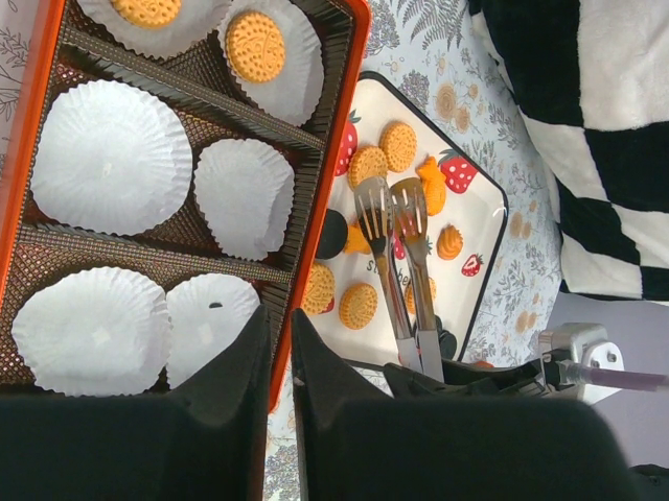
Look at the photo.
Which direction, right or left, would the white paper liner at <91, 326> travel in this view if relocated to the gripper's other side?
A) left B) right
B
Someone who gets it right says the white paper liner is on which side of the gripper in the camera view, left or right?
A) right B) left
B
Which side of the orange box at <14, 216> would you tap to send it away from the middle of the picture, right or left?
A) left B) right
B
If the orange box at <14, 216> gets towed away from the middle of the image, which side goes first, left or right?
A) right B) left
B
